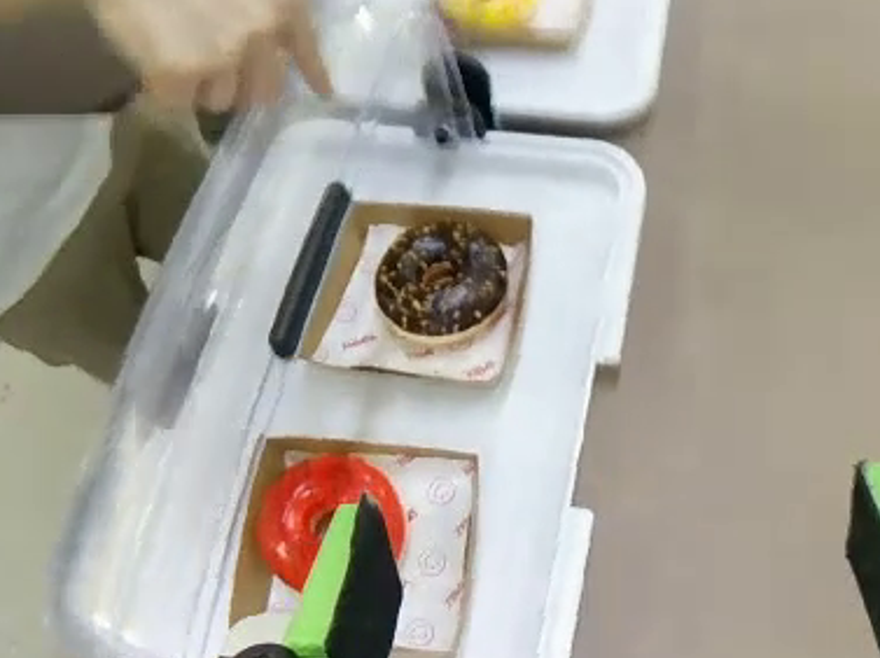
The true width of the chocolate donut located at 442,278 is 9 centimeters.
